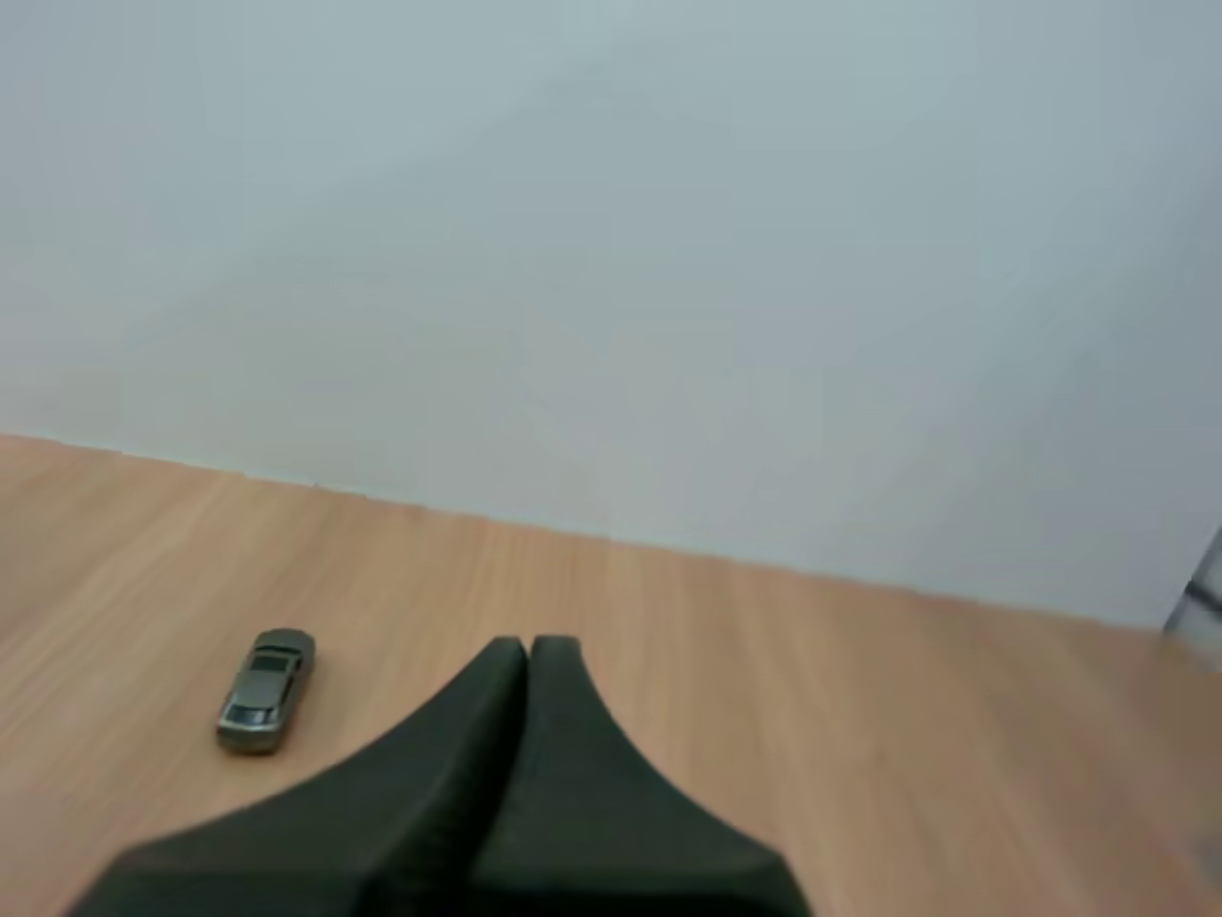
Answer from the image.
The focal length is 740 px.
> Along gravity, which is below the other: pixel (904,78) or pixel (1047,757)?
It's pixel (1047,757).
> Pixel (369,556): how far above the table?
Its height is 0.0 inches.
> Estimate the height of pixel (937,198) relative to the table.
Its height is 9.9 inches.
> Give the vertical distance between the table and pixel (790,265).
Its height is 7.8 inches.
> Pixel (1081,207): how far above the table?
Its height is 10.3 inches.
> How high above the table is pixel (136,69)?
It's 9.3 inches up.
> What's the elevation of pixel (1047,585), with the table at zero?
It's 0.8 inches up.
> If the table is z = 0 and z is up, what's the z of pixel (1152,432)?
It's 5.6 inches up.
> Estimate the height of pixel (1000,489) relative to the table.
It's 3.4 inches up.
